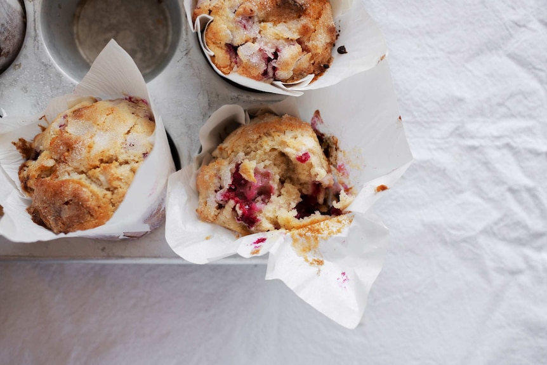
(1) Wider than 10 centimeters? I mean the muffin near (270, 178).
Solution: no
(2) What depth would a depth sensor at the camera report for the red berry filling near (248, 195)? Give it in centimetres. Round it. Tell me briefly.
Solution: About 34 centimeters.
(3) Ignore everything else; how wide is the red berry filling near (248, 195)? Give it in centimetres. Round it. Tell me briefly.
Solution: I'd say 3 centimeters.
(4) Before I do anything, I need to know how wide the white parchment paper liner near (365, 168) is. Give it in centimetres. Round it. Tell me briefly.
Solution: I'd say 13 centimeters.
